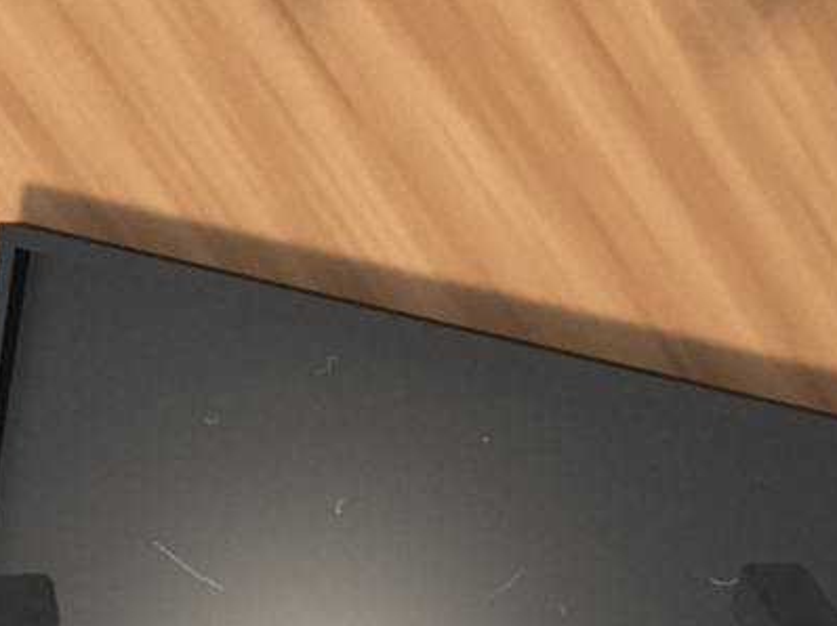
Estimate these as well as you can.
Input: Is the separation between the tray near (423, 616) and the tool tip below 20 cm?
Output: yes
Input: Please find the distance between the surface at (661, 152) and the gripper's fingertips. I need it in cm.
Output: about 11.8 cm
